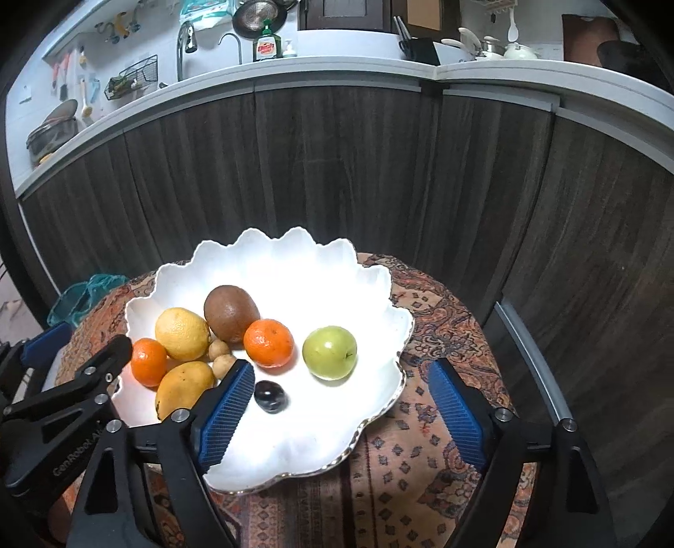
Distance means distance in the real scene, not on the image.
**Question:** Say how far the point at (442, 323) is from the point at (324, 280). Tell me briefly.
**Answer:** Roughly 5.8in in a straight line.

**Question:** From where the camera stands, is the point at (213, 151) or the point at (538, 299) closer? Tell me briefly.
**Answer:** The closer one is the point at (538, 299).

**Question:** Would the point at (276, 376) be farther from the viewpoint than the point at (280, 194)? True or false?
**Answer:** False.

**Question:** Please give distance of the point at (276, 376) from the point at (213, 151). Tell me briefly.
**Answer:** Roughly 23.3in in a straight line.

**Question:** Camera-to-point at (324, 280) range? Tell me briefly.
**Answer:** That's 11.7in.

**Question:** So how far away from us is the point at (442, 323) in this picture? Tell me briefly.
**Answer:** 11.4in from the camera.

